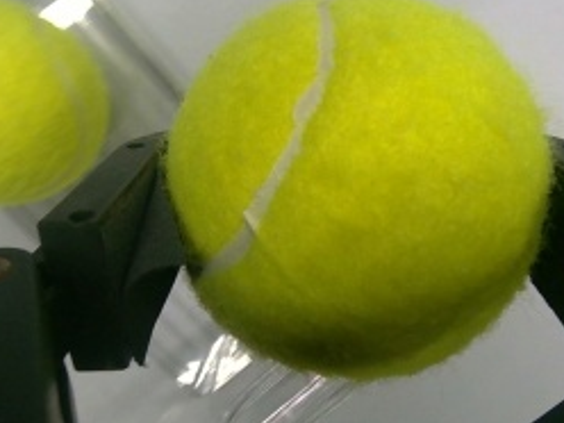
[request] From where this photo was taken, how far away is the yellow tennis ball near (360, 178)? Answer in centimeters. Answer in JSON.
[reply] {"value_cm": 7.1}
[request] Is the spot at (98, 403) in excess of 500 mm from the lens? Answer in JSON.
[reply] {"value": false}
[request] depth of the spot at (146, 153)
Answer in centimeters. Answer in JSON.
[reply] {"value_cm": 9.9}
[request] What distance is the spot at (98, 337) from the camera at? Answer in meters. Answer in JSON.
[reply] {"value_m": 0.082}
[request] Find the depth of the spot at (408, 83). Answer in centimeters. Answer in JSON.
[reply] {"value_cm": 7.3}
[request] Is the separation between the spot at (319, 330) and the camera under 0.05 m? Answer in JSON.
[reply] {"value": false}
